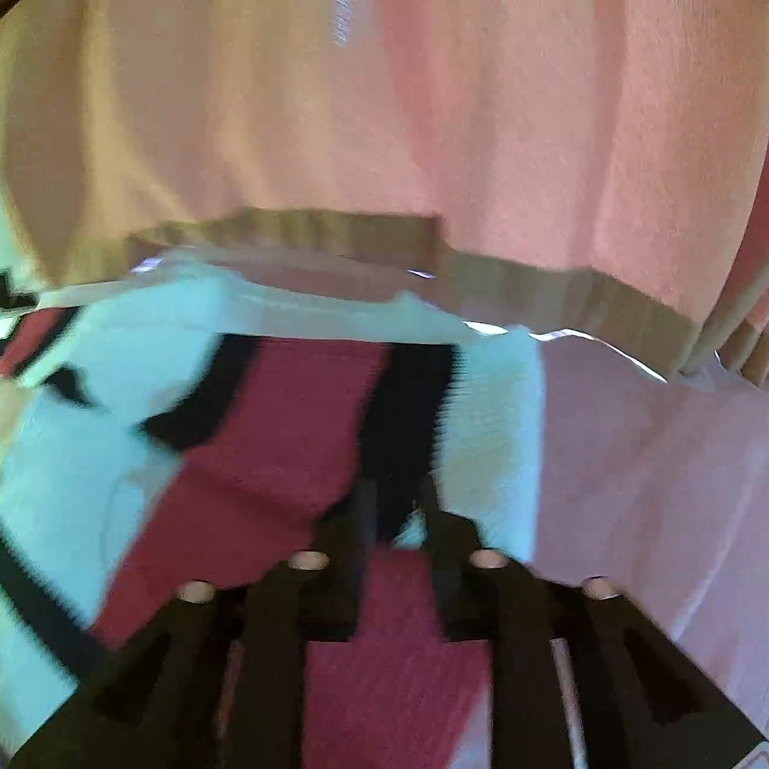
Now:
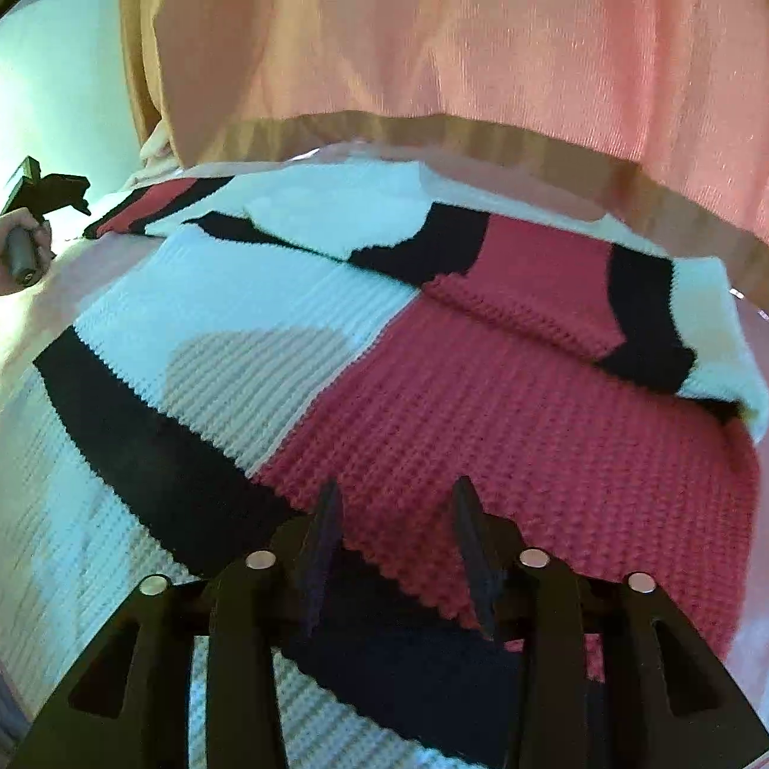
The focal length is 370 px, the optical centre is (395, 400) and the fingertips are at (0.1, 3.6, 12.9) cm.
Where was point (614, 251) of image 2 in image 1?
[389, 355]
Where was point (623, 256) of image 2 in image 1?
[400, 358]
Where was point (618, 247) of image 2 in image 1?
[397, 346]
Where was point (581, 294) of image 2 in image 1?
[324, 438]
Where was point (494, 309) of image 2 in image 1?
[236, 474]
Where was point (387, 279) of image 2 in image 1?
[161, 445]
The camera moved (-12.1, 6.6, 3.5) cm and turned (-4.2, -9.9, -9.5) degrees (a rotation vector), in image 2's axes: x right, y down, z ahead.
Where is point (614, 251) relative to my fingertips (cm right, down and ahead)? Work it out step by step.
In image 1: (389, 355)
Lens distortion: too large to triangulate
Estimated depth ~ 23.6 cm
Right of the camera ~ 17.2 cm
Down from the camera ~ -11.7 cm
Offset = (right, down, depth) - fingertips = (17.2, -11.7, 23.6) - (0.1, 3.6, 12.9) = (17.1, -15.3, 10.7) cm
Between the fingers? no
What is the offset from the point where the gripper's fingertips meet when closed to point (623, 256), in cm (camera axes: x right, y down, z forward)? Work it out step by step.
In image 1: (400, 358)
Lens distortion: too large to triangulate
Estimated depth ~ 23.2 cm
Right of the camera ~ 17.8 cm
Down from the camera ~ -11.2 cm
Offset = (right, down, depth) - fingertips = (17.8, -11.2, 23.2) - (0.1, 3.6, 12.9) = (17.7, -14.8, 10.3) cm
Between the fingers? no
